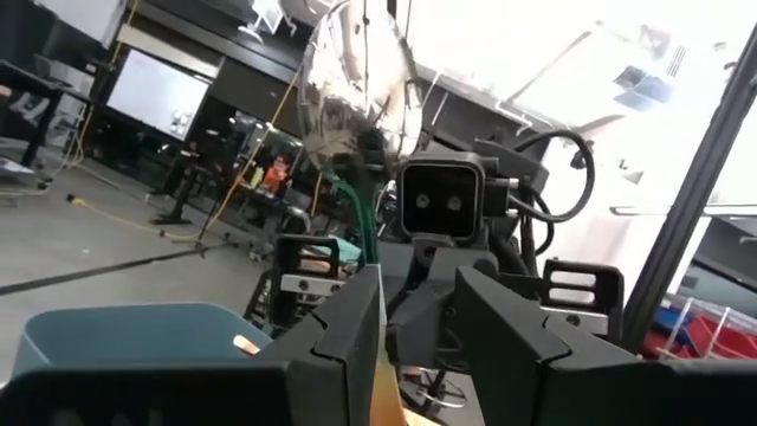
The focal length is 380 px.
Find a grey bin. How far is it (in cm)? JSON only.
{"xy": [178, 331], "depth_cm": 54.3}
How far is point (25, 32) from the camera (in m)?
2.82
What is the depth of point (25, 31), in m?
2.82
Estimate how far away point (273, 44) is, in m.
4.69
